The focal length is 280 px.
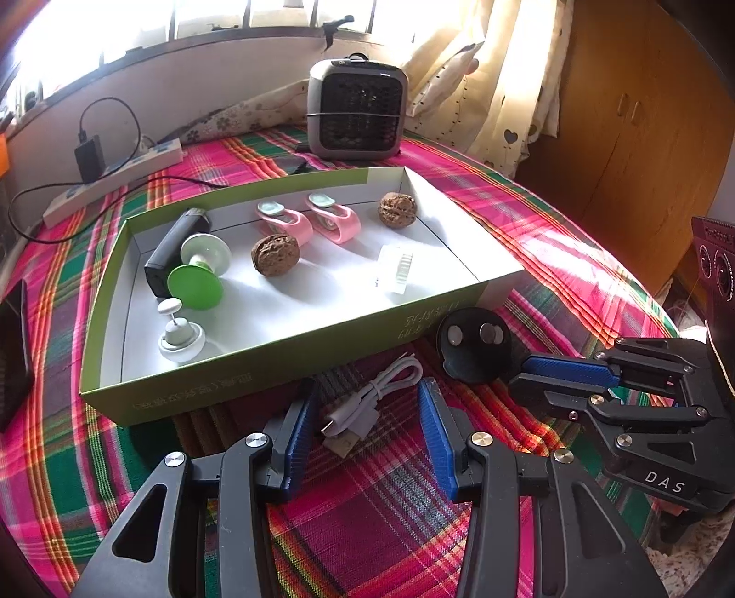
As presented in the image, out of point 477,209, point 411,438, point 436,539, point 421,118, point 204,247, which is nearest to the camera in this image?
point 436,539

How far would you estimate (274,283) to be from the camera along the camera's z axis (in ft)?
0.54

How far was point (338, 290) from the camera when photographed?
168 mm

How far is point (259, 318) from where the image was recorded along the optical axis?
0.15m

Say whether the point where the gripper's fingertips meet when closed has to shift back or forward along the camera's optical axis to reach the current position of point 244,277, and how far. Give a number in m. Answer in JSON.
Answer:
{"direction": "forward", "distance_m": 0.035}

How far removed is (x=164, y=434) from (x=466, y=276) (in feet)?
0.68

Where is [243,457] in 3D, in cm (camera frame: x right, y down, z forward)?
(-3.5, 4.1, 6.8)

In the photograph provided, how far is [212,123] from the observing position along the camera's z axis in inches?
13.75

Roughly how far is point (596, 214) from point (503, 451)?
1.04 m

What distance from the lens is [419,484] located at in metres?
0.10

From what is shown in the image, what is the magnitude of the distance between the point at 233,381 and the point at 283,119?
0.49 meters

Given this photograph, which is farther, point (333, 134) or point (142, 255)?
point (333, 134)

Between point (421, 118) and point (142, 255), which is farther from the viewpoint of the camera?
point (421, 118)

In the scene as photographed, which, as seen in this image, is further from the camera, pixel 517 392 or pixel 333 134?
pixel 333 134

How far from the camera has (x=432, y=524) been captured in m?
0.09

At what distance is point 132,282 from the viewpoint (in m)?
0.15

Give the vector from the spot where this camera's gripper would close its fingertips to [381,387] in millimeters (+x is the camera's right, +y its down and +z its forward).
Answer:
(7, -1, -4)

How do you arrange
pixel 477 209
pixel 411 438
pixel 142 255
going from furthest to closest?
pixel 477 209 > pixel 142 255 > pixel 411 438

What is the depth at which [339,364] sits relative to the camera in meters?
0.13

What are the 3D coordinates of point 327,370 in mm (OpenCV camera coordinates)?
(-20, 28, 136)

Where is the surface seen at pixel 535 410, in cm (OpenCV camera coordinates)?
(9.5, 5.4, 13.3)

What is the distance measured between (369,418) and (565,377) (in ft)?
0.36

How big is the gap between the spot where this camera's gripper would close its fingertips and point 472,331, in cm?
6.0

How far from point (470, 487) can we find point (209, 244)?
166 millimetres

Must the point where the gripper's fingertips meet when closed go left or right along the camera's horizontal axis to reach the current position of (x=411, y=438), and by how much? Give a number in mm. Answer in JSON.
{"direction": "right", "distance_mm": 20}

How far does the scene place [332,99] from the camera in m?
0.25
